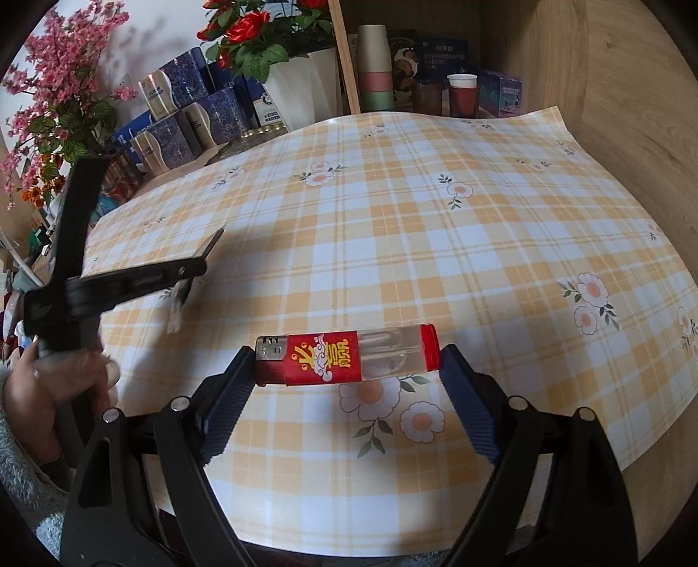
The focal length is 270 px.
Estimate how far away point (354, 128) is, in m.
0.443
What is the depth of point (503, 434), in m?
0.063
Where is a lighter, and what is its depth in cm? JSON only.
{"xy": [340, 357], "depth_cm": 11.2}
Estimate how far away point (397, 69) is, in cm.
51.0
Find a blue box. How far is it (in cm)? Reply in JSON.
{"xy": [500, 91], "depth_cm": 43.9}
